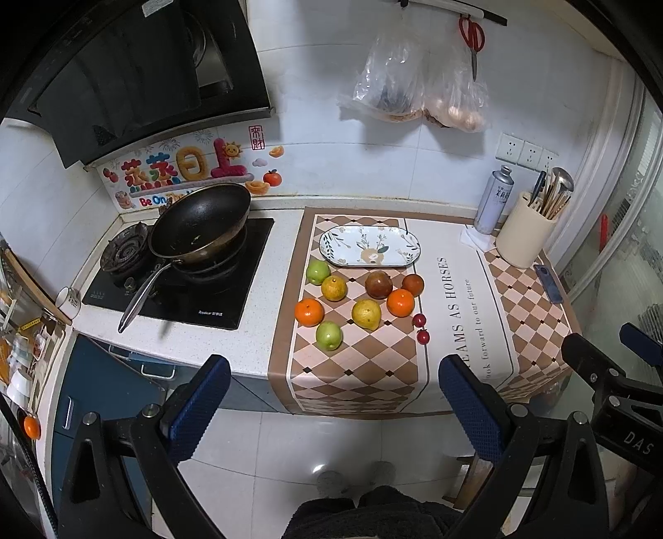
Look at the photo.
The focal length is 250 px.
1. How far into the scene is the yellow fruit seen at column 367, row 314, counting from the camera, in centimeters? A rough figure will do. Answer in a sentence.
The estimated depth of the yellow fruit seen at column 367, row 314 from the camera is 52 cm.
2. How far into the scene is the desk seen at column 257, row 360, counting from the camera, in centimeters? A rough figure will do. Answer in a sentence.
The estimated depth of the desk seen at column 257, row 360 from the camera is 51 cm.
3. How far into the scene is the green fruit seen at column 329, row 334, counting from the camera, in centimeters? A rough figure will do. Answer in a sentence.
The estimated depth of the green fruit seen at column 329, row 334 from the camera is 50 cm.
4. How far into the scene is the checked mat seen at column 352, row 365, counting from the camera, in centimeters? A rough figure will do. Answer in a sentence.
The estimated depth of the checked mat seen at column 352, row 365 from the camera is 50 cm.
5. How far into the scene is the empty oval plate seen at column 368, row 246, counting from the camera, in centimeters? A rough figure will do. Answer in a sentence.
The estimated depth of the empty oval plate seen at column 368, row 246 from the camera is 71 cm.
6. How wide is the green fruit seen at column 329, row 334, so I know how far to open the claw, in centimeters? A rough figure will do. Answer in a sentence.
The span of the green fruit seen at column 329, row 334 from edge to edge is 6 cm.
